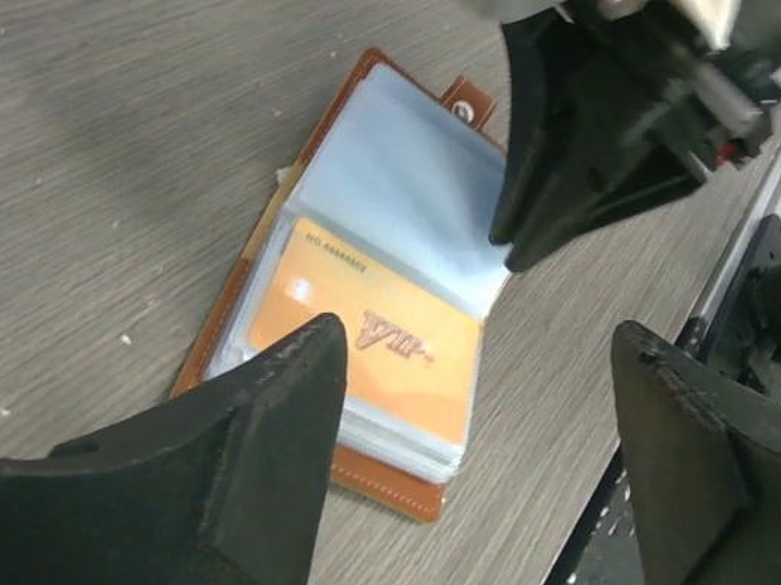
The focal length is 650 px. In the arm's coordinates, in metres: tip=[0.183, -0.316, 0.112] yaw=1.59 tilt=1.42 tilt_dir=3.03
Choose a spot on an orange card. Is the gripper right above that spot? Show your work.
Orange card: at (410, 334)
Where the gripper would land: (294, 418)
Offset right in the picture ≈ 0.032 m
Offset up in the picture ≈ 0.031 m
Picture right, in the arm's axes = (cos(yaw), sin(yaw)) = (cos(1.59), sin(1.59)) = (-0.019, 1.000)
Picture up, in the arm's axes = (-sin(yaw), cos(yaw)) = (-1.000, -0.019)
Move = offset right * picture right + offset up * picture up = 0.032 * (-0.019, 1.000) + 0.031 * (-1.000, -0.019) = (-0.032, 0.031) m
Target = tip + move = (0.183, -0.316) + (-0.032, 0.031) = (0.151, -0.285) m
Length of the move = sqrt((-0.032)^2 + 0.031^2) = 0.045 m
Lined up (within 0.02 m)? 0.045 >= 0.02, so no
